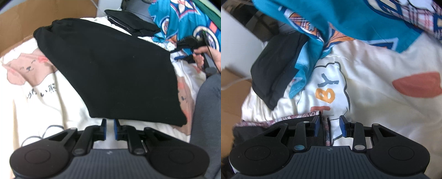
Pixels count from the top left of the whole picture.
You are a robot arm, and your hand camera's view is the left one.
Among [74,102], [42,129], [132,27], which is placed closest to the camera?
[42,129]

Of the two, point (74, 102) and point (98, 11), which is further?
point (98, 11)

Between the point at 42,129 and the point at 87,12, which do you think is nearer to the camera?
the point at 42,129

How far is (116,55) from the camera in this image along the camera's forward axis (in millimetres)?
269

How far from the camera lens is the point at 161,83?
243mm

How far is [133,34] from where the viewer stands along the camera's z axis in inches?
15.49

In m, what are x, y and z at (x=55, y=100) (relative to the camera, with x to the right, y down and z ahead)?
(-0.105, 0.006, 0.180)

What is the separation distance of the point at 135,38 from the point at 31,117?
413 mm

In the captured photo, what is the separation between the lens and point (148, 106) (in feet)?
0.649

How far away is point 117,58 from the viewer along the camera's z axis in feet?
0.858

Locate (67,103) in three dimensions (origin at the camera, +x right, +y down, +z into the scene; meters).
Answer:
(-0.083, 0.012, 0.188)

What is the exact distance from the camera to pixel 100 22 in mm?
412

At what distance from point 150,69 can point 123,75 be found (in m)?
0.090

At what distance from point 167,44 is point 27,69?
0.625 meters

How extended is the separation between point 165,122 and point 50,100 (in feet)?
0.777

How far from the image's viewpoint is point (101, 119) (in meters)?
0.185

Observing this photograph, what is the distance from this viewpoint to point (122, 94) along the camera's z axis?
20.3cm
